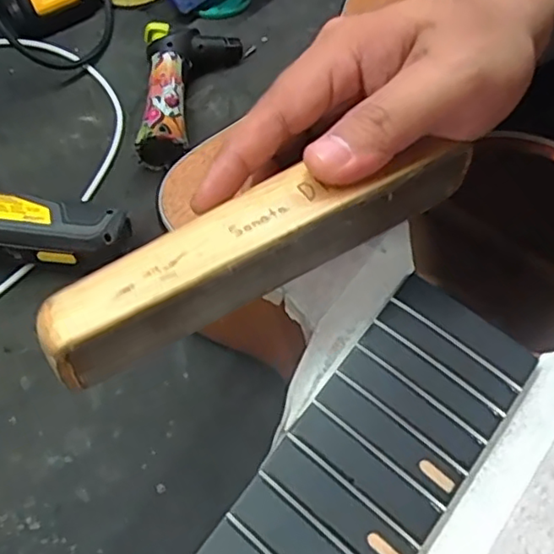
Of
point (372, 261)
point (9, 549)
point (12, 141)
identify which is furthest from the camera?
point (12, 141)

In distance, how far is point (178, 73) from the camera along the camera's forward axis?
0.426m

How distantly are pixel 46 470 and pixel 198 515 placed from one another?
0.084 metres

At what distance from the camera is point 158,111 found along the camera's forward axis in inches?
15.66

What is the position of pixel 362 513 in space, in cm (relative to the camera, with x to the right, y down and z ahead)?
(2.8, 7.9, 21.7)

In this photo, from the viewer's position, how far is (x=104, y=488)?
325mm

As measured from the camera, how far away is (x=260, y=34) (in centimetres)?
48.7

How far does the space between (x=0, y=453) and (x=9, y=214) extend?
13.3 cm

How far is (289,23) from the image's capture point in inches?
19.54

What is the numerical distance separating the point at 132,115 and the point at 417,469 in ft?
1.072

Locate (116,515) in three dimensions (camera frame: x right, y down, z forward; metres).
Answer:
(-0.082, 0.120, 0.321)

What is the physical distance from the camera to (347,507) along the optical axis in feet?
0.715

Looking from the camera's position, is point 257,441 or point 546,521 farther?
point 257,441

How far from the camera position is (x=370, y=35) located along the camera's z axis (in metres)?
0.219

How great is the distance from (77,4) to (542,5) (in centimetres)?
37.0

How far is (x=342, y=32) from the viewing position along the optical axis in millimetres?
222

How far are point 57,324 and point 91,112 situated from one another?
1.001 feet

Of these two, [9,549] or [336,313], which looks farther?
[9,549]

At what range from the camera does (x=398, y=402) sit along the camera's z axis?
236 mm

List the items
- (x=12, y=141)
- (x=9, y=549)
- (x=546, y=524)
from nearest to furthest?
(x=546, y=524), (x=9, y=549), (x=12, y=141)

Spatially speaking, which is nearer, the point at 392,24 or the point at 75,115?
the point at 392,24

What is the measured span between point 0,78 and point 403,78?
367 mm

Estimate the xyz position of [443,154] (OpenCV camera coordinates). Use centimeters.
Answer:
(6.2, -4.7, 22.9)
